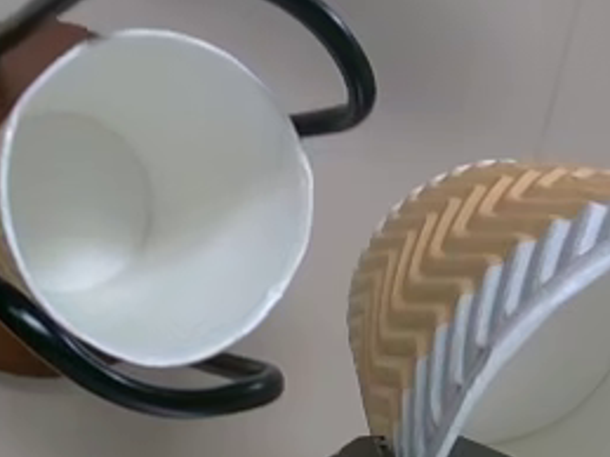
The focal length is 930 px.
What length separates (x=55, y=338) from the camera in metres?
0.18

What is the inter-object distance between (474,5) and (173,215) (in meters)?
0.17

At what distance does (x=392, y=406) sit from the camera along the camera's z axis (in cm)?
9.0

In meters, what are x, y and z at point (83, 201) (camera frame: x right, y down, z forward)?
(-0.068, -0.008, 0.288)

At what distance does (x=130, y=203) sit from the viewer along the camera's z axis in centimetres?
29.5

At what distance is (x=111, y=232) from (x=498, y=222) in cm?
21.2

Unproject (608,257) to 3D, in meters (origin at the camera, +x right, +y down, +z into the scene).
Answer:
(0.026, 0.003, 0.079)

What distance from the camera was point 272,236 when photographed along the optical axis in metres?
0.24

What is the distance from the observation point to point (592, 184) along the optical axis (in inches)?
3.72

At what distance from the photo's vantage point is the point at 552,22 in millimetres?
413

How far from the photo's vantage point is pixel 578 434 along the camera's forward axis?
0.14m

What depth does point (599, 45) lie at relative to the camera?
42.8cm

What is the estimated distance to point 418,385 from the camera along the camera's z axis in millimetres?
85

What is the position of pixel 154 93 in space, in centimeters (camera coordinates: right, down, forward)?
(-3.9, -3.5, 24.9)
